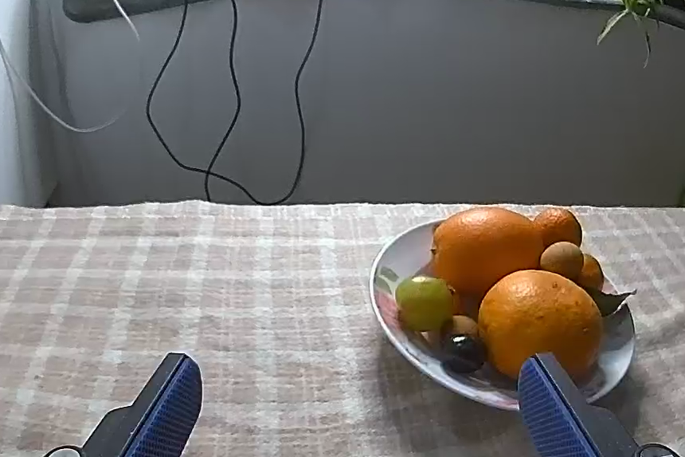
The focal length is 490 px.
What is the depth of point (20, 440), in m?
0.20
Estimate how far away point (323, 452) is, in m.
0.24
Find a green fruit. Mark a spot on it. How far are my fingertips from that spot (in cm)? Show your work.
Where the fingertips would meet: at (360, 356), depth: about 13.1 cm
Green fruit: at (424, 301), depth: about 27.7 cm
Forward = object depth - fingertip depth = 27.7 - 13.1 = 14.6 cm
Right of the fingertips: about 3.7 cm
Down from the fingertips: about 0.7 cm
Distance = sqrt(forward^2 + right^2 + down^2) = sqrt(14.6^2 + 3.7^2 + 0.7^2) = 15.1 cm
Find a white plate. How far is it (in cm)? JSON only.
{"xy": [407, 257], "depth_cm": 33.9}
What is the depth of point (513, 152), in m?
0.77
